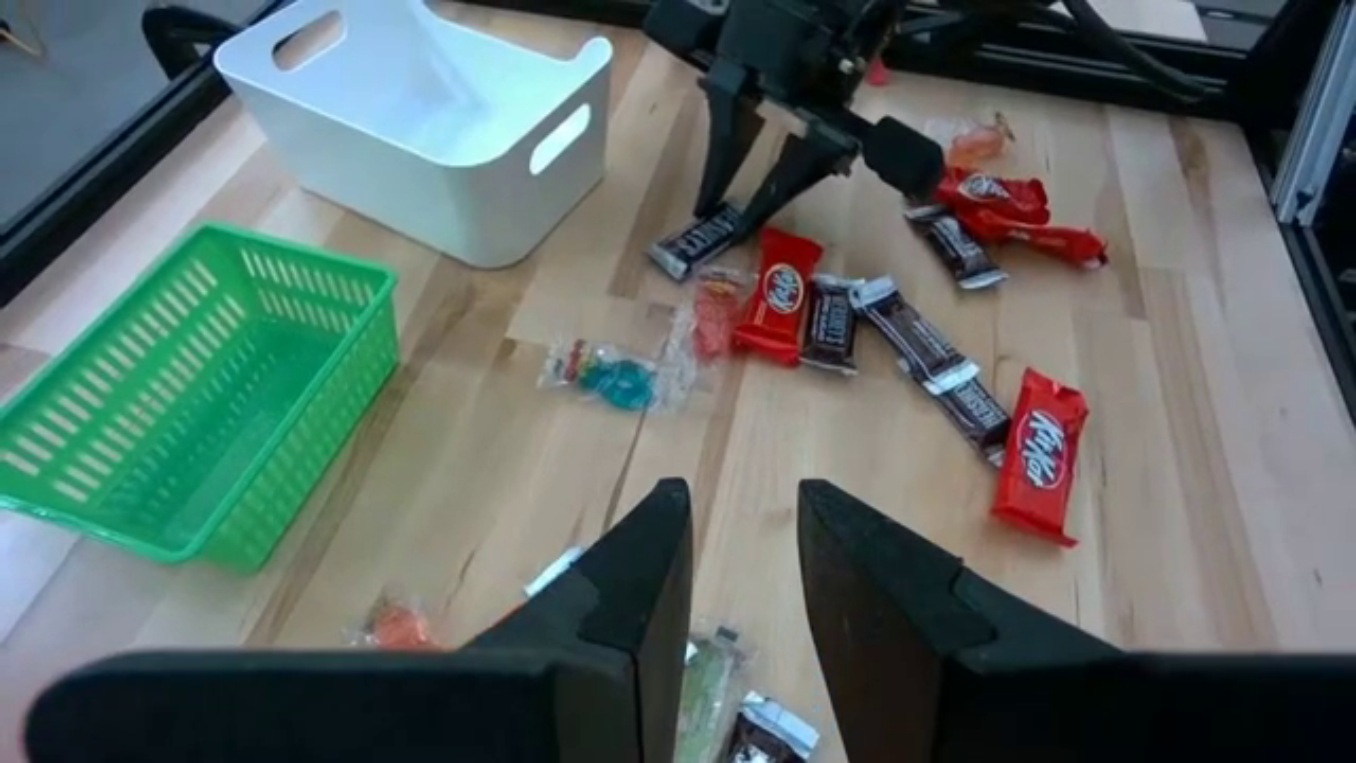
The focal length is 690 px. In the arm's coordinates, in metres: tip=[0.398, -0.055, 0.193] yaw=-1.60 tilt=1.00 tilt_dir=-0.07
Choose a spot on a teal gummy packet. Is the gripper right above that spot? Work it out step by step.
Teal gummy packet: at (617, 382)
Going straight down, the gripper lands at: (682, 740)
Gap right in the picture ≈ -0.034 m
Gap up in the picture ≈ 0.166 m
Picture right, in the arm's axes = (cos(yaw), sin(yaw)) = (cos(-1.60), sin(-1.60)) = (-0.029, -1.000)
Picture up, in the arm's axes = (-sin(yaw), cos(yaw)) = (1.000, -0.029)
Move = gap right × picture right + gap up × picture up = -0.034 × (-0.029, -1.000) + 0.166 × (1.000, -0.029) = (0.167, 0.029) m
Goal = tip + move = (0.398, -0.055) + (0.167, 0.029) = (0.565, -0.026) m
Length of the move = √(0.167² + 0.029²) = 0.169 m
Lined up (within 0.02 m)? 0.169 ≥ 0.02, so no
